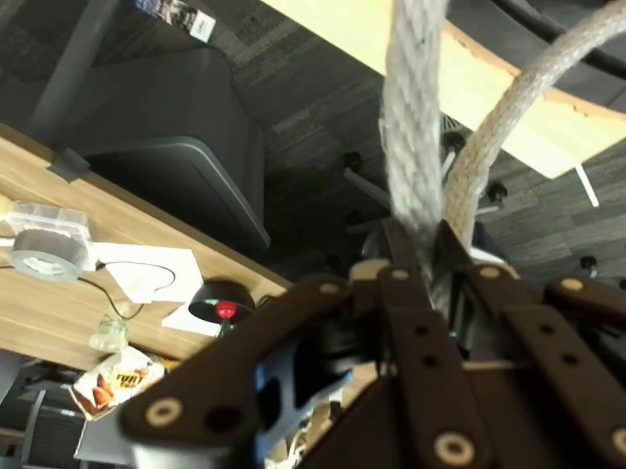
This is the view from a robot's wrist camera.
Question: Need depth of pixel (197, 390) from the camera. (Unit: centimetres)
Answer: 8.7

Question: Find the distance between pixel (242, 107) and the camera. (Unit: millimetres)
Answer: 1656

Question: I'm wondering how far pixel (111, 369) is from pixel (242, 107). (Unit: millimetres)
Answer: 943

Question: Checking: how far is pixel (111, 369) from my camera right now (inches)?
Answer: 59.2

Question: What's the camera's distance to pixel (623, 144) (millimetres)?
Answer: 1699

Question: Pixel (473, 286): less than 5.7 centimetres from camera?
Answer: no

